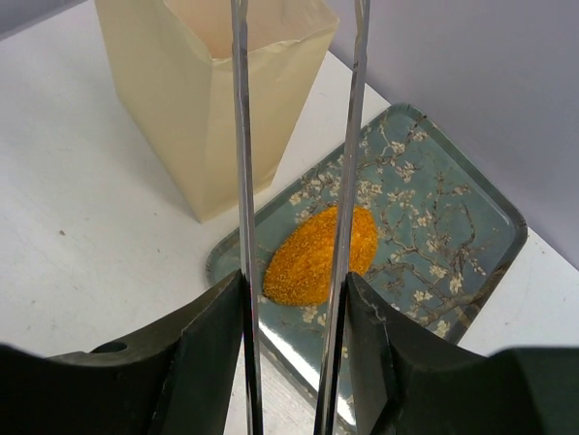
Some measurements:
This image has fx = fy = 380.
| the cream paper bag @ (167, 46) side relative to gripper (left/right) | Left |
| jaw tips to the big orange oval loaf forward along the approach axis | 15.9 cm |
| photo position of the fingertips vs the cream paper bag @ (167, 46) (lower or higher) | Lower |
